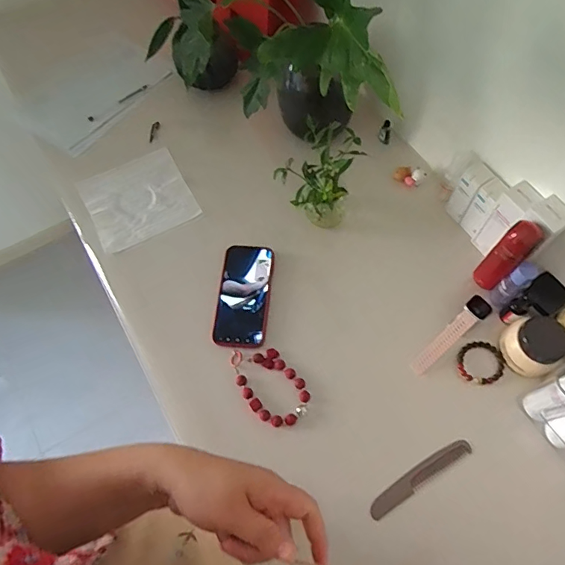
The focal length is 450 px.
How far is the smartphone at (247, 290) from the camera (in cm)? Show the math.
Edge pixels: (249, 246), (237, 348)
Actual span across the view ≈ 16.2 cm
Span in the image = √((249 − 237)² + (348 − 246)²) = 103 px
Distance = focal length × actual span ÷ span in the image = 450 × 16.2 ÷ 103 = 70.8 cm
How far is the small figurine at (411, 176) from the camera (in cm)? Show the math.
Edge pixels: (393, 173), (425, 178)
Actual span across the view ≈ 6.0 cm
Span in the image = √((425 − 393)² + (178 − 173)²) = 32 px
Distance = focal length × actual span ÷ span in the image = 450 × 6.0 ÷ 32 = 84.4 cm
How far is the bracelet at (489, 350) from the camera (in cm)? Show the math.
Edge pixels: (456, 363), (505, 363)
Actual span across the view ≈ 7.4 cm
Span in the image = 505 − 456 = 49 px
Distance = focal length × actual span ÷ span in the image = 450 × 7.4 ÷ 49 = 68.0 cm
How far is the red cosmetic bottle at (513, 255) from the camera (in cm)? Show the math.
Edge pixels: (538, 223), (477, 286)
Actual span across the view ≈ 12.9 cm
Span in the image = √((538 − 477)² + (286 − 223)²) = 88 px
Distance = focal length × actual span ÷ span in the image = 450 × 12.9 ÷ 88 = 66.0 cm
